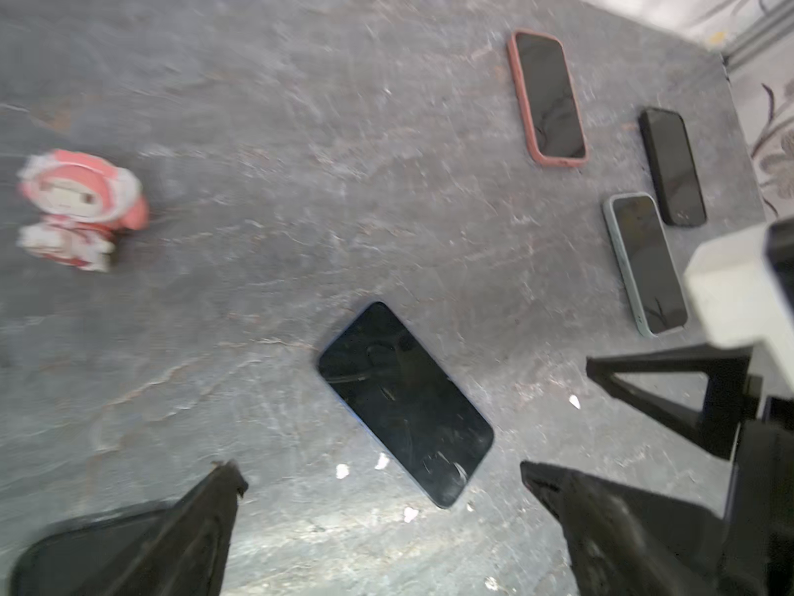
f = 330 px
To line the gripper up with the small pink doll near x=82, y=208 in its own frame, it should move 174 millimeters left and 45 millimeters up.
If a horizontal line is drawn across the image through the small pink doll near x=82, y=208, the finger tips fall below it.
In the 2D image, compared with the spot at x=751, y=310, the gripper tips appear lower.
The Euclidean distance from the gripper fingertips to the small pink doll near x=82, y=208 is 220 millimeters.
